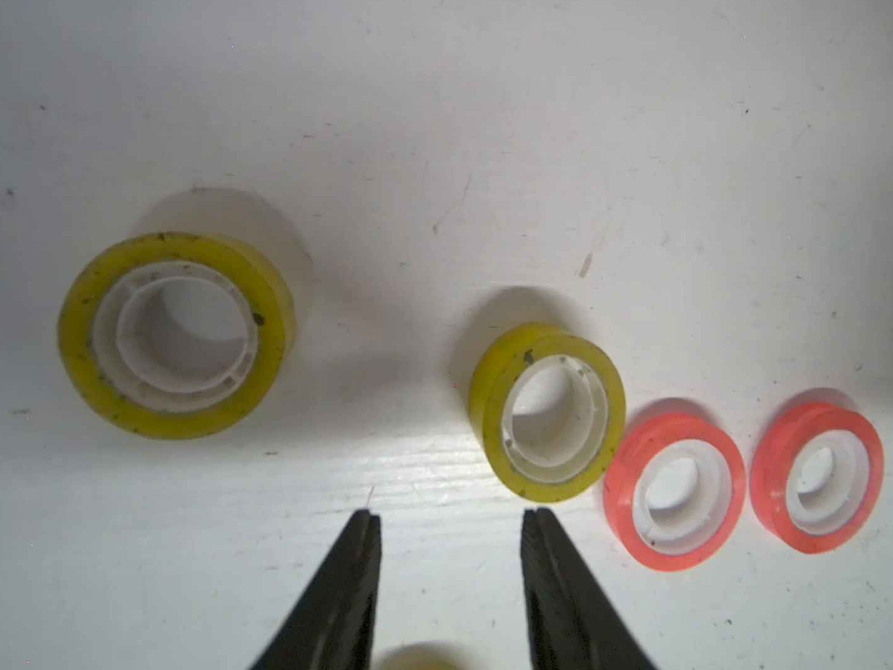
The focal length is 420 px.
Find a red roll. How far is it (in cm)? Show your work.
Position in the image: (671, 538)
Endpoints: (639, 561), (709, 423)
Size in pixels = √((709 − 639)² + (561 − 423)²) = 155 px
Real size ≈ 5.1 cm
Depth = focal length × real size / size in pixels = 420 × 5.1 / 155 = 13.8 cm
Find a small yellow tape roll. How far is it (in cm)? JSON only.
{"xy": [546, 460], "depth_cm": 13.1}
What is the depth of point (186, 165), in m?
0.113
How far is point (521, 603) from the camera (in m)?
0.148
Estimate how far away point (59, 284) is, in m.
0.110
